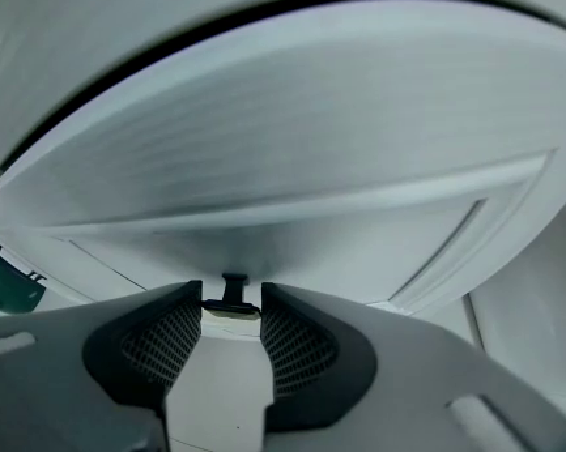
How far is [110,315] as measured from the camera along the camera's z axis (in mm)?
54

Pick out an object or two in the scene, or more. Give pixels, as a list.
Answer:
- small dark knob (234, 293)

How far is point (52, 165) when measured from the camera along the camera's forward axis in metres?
0.061

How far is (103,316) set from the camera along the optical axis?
0.170ft

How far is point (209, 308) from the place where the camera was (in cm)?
10.9
